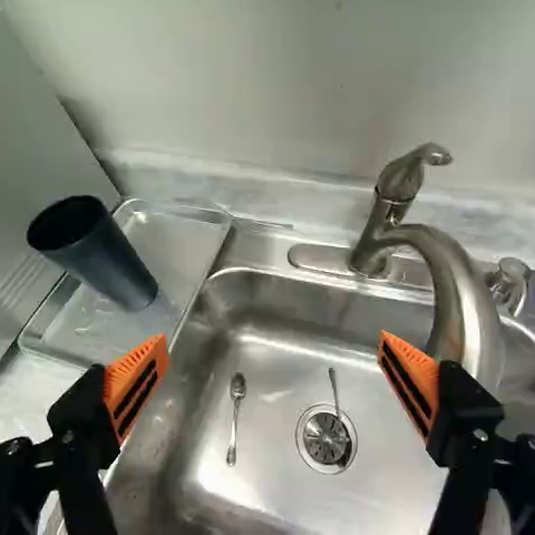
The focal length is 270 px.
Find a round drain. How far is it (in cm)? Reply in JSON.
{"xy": [326, 437], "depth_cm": 50.9}
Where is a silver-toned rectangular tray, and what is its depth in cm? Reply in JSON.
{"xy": [78, 326], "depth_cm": 41.8}
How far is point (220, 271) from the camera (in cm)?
46.4
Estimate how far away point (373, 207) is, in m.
0.338
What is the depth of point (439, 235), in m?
0.229
